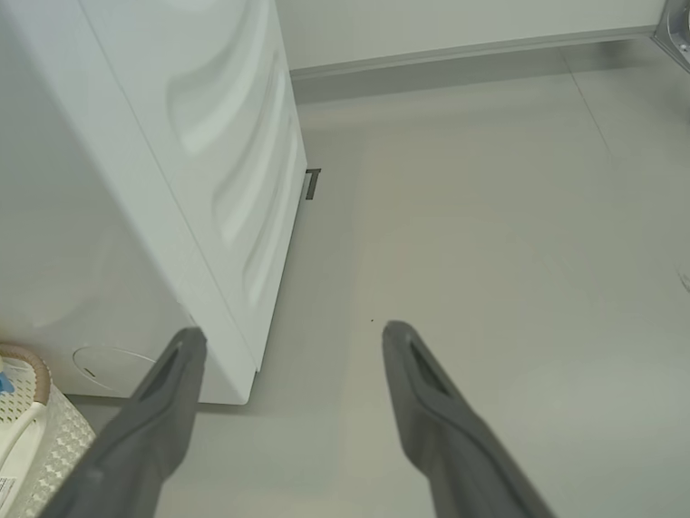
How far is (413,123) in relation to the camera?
0.829 metres

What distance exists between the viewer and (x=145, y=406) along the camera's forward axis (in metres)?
0.079

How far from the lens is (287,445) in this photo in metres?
0.444

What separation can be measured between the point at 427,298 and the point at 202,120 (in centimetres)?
33.3

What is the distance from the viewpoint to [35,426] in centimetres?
34.4

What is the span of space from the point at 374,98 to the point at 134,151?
0.711 m

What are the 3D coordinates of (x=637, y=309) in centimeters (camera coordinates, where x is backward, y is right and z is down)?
(-51.4, 31.7, 5.6)

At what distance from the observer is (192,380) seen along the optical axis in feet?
0.303

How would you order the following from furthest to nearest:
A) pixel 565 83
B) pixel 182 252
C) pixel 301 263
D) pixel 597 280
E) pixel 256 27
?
pixel 565 83, pixel 301 263, pixel 597 280, pixel 256 27, pixel 182 252

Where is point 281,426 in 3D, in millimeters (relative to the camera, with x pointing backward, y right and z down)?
(-459, -66, 177)

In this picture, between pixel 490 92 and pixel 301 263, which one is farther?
pixel 490 92

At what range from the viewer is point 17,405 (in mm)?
458

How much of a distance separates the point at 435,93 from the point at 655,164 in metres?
0.386

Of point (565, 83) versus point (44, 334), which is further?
point (565, 83)

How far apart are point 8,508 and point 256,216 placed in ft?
1.118

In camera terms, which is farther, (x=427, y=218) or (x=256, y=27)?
(x=427, y=218)

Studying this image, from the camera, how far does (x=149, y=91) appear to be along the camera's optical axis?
0.951ft

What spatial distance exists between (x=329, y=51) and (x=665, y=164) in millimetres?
561

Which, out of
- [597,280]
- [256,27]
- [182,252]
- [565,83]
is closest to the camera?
[182,252]

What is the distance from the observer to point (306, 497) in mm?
407

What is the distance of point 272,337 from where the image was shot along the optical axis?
21.25 inches

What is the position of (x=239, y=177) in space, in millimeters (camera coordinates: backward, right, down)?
(-448, -106, -82)

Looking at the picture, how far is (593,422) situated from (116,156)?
462 millimetres
